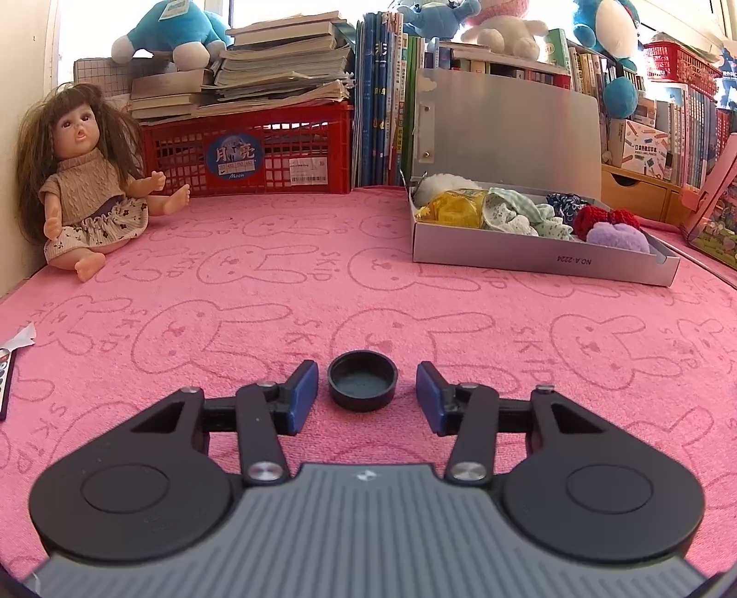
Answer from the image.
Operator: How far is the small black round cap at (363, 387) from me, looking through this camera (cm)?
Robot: 15.9
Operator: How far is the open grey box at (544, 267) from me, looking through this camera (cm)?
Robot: 27.8
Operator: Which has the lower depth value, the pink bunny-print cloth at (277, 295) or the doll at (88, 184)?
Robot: pink bunny-print cloth
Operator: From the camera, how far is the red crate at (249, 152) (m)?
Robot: 0.496
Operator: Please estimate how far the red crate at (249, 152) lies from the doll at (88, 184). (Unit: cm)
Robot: 26.5
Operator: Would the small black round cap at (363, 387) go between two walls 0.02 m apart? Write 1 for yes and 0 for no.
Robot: 0
